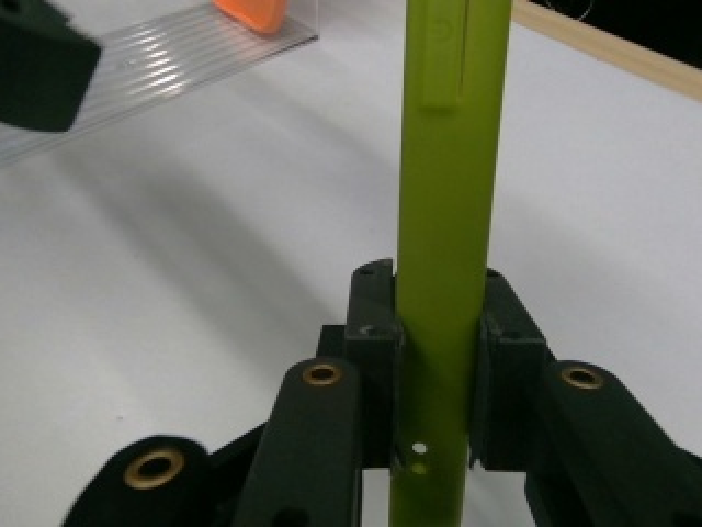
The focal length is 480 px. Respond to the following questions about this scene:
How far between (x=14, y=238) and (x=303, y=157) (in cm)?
13.9

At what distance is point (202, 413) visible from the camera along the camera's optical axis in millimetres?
170

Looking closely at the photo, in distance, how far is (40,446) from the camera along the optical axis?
0.536 feet

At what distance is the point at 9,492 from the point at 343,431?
15.2 cm

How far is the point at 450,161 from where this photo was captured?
72 millimetres

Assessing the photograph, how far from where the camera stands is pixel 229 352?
18.5cm

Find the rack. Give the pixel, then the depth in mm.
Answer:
[132, 75], 308 mm

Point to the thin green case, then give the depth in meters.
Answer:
(450, 165), 0.073 meters

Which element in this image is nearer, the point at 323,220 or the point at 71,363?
the point at 71,363

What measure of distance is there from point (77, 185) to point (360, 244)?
0.145 m

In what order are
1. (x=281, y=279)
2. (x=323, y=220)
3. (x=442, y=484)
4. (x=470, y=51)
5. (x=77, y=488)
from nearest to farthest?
(x=470, y=51), (x=442, y=484), (x=77, y=488), (x=281, y=279), (x=323, y=220)

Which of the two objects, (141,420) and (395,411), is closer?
(395,411)

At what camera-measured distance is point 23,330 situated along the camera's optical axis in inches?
7.53

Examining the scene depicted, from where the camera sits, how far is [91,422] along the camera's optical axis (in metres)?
0.168

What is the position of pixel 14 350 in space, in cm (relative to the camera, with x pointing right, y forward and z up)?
(-12.7, 18.6, -3.3)

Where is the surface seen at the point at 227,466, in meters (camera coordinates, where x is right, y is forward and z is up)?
(-0.016, 0.065, -0.027)

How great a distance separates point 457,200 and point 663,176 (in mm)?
242

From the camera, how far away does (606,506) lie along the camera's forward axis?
4.7 centimetres

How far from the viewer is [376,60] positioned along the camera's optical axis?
32.5 cm
